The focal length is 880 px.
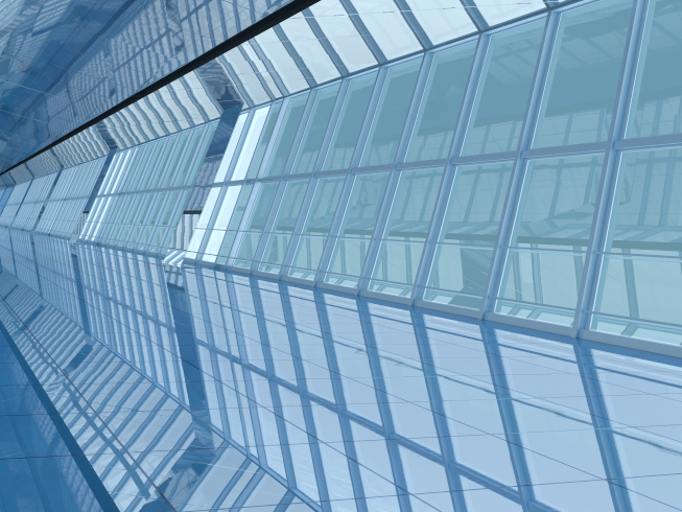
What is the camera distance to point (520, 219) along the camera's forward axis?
42216mm

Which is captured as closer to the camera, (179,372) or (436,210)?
(179,372)

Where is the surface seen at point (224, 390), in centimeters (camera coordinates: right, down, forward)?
(-78, 83, 659)

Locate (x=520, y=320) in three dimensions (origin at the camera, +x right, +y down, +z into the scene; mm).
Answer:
(2280, 748, 12196)

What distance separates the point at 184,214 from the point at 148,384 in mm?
19337

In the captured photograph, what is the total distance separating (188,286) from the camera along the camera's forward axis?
1670 cm

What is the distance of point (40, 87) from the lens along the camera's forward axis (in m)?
20.4

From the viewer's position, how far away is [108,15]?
1251 centimetres

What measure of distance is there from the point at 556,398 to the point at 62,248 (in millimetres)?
30223

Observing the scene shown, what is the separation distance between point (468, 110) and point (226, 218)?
35.1 ft

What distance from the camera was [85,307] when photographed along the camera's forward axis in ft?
39.1

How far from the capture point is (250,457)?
4817mm

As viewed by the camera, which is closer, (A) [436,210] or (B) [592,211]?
(A) [436,210]

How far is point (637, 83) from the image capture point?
47275 mm

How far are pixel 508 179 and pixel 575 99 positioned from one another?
6.79 meters

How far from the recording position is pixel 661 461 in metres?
5.15

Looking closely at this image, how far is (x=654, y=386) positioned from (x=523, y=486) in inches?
140

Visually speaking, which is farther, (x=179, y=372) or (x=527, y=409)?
(x=179, y=372)

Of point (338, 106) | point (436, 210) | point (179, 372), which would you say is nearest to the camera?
point (179, 372)

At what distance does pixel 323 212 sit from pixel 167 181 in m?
19.4

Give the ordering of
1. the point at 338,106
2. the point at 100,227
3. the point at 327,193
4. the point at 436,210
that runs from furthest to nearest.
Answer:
the point at 100,227
the point at 327,193
the point at 338,106
the point at 436,210

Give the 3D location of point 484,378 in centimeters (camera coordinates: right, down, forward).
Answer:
(112, 89, 765)

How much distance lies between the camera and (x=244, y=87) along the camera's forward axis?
19.7 m
